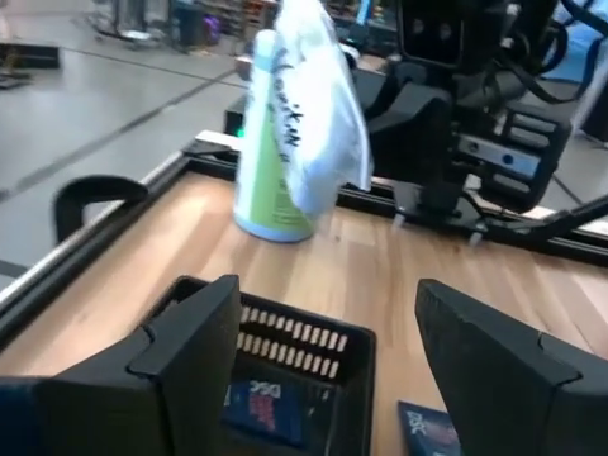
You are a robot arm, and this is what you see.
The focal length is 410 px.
### Of point (31,32) and point (177,108), which has the smaller depth? Reply in plain English.
It's point (177,108).

### If I drew a straight line from point (494,328) to point (31,32), how long would it be in m? Reply in plain English.
About 5.65m.

### Which of point (494,328) and point (164,34) is at the front, depth-wise? Reply in plain English.
Should be point (494,328).

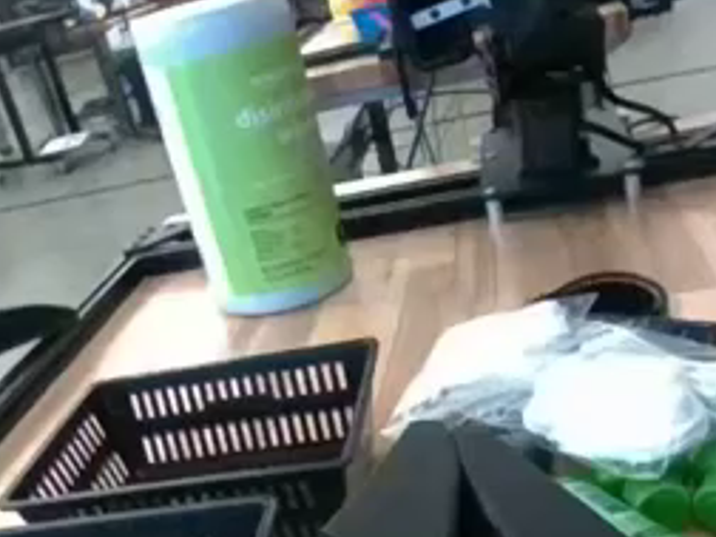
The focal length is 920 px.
### Of point (237,495) and point (248,294), which has the smaller depth? Reply in plain English.
It's point (237,495).

### If I drew a straight line from point (691,126) to point (180,75), how long would it be in m? Reply in plain English.
About 0.42m.

### Which of point (61,234) and point (72,453) is at the front, depth-wise? Reply in plain English.
Should be point (72,453).

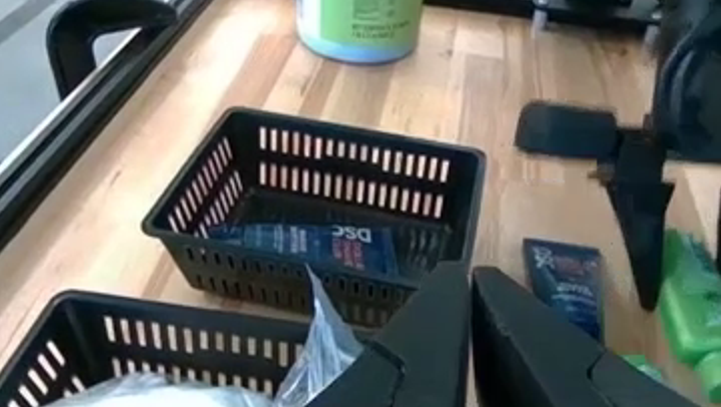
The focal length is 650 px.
### Of point (617,61) and point (447,233), which has the smaller depth? Reply in plain English.
It's point (447,233).

### If I drew a straight line from point (137,63) to point (347,275), how long would it be in m? Reply in plain English.
About 0.29m.

### Which of point (503,367) and point (575,95) is at the front, depth-wise? Reply in plain English.
Should be point (503,367).

